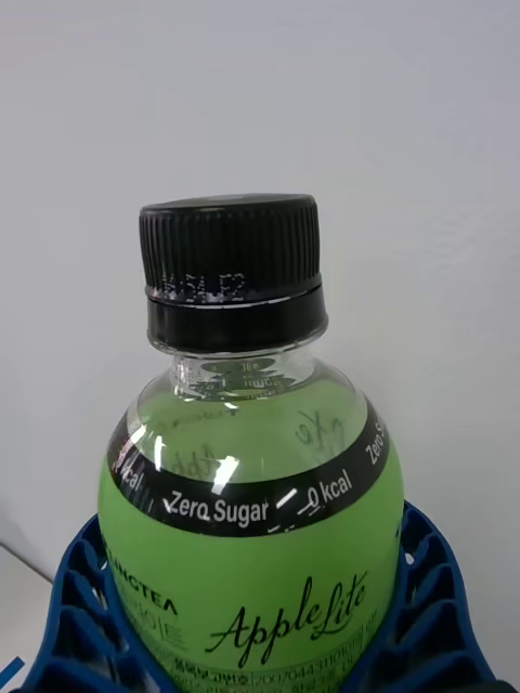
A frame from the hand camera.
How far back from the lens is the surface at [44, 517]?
519 millimetres
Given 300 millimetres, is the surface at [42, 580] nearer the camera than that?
no
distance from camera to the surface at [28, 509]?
535 millimetres
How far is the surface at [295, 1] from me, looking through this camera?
201 millimetres
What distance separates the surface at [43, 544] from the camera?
559 millimetres
